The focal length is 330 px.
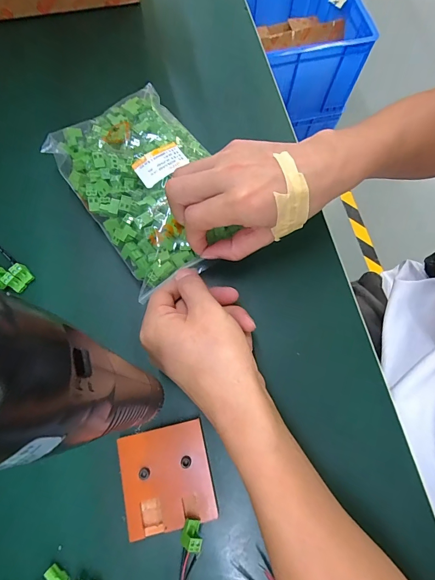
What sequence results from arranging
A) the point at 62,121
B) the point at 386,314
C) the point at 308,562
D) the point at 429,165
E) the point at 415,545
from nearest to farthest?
1. the point at 308,562
2. the point at 415,545
3. the point at 429,165
4. the point at 386,314
5. the point at 62,121

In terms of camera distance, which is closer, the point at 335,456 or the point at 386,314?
the point at 335,456

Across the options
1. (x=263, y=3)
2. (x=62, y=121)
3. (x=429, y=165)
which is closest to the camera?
(x=429, y=165)

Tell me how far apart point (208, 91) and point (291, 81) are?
605 mm

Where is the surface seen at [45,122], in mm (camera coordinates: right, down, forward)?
(-231, -225, 444)

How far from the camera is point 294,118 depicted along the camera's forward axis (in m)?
1.026

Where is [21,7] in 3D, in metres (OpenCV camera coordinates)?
(-0.257, -0.371, 0.432)

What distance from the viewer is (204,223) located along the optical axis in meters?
0.262

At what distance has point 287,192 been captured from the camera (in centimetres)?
25.0

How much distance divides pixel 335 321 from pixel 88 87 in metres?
0.442

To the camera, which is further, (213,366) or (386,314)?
(386,314)

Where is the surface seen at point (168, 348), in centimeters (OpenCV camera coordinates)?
(-3.5, 4.2, 24.1)

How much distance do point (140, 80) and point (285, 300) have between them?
14.31 inches

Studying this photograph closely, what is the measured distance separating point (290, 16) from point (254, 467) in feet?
4.275

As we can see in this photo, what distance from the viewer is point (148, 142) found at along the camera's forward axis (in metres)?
0.336

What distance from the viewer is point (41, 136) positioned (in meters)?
0.442

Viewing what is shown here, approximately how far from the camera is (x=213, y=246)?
29.6 cm

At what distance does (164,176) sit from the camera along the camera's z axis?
0.316 metres

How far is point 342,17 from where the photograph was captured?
94.5 centimetres

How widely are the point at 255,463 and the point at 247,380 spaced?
0.051m

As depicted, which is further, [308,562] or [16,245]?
[16,245]

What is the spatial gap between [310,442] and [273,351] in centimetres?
8.2

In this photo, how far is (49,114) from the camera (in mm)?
445
